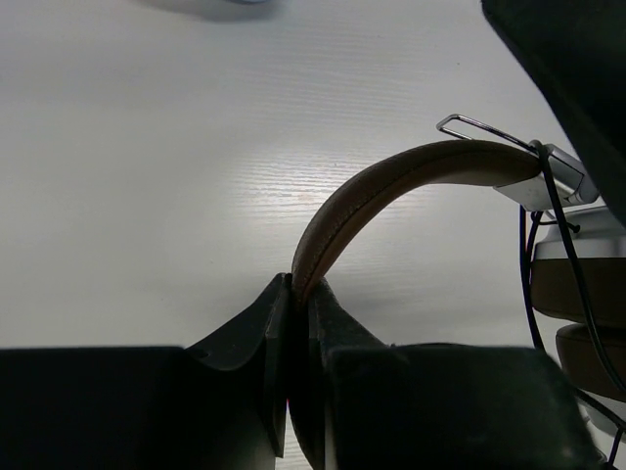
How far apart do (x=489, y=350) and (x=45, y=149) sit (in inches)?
12.04

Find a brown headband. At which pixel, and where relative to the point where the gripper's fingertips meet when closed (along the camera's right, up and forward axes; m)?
(411, 171), offset (0.038, 0.039, -0.022)

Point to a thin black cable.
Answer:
(526, 278)

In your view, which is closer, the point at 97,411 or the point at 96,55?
the point at 97,411

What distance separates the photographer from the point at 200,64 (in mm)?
287

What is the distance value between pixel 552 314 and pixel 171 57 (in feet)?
0.96

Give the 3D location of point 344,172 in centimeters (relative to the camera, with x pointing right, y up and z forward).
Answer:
(2.3, 5.3, 30.2)

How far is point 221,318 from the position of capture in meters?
0.27

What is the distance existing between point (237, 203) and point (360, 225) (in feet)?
0.56

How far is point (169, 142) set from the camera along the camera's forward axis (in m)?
0.28

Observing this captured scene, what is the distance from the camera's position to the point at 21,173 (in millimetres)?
251

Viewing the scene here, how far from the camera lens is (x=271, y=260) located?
0.28 m

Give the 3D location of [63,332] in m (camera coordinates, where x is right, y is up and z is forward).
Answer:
(-0.164, -0.059, 0.245)

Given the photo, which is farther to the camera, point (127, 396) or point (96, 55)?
point (96, 55)

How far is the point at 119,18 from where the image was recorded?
0.28 m

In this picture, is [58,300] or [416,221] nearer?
[58,300]

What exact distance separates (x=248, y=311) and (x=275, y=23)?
0.28 meters

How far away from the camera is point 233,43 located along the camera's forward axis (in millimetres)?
294

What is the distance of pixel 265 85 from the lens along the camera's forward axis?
0.30m
